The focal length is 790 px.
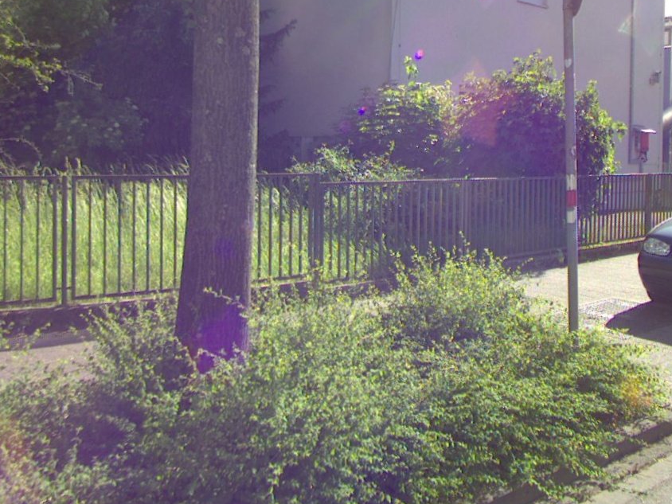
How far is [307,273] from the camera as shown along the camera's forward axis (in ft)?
26.2

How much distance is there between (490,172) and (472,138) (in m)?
0.58

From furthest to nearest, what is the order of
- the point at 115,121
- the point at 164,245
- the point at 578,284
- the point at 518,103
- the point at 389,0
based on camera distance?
the point at 389,0
the point at 115,121
the point at 518,103
the point at 578,284
the point at 164,245

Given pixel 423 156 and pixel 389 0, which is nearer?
pixel 423 156

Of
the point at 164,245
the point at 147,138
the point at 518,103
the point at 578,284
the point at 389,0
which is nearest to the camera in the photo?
the point at 164,245

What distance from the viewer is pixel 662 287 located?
817 cm

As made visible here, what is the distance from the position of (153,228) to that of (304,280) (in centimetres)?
168

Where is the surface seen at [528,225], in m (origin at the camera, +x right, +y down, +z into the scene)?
(2.69, -0.37, 11.27)

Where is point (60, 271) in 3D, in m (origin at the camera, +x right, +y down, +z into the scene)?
(-2.37, 0.16, 6.74)

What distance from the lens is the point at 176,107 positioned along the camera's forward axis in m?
13.8

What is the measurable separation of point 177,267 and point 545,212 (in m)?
6.75

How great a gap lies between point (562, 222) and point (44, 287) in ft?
24.2

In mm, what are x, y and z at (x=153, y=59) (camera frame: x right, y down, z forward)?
(-3245, -3272, 13572)

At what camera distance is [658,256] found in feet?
26.5

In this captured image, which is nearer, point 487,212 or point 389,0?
point 487,212

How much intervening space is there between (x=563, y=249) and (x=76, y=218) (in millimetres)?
7126

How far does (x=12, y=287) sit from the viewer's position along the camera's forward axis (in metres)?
6.70

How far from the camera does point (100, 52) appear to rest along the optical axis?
50.2ft

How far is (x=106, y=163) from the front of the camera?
13717 mm

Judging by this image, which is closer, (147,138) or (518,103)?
(518,103)

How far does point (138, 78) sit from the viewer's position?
44.4 feet

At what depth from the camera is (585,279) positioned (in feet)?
31.9

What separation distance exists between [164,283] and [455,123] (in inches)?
269
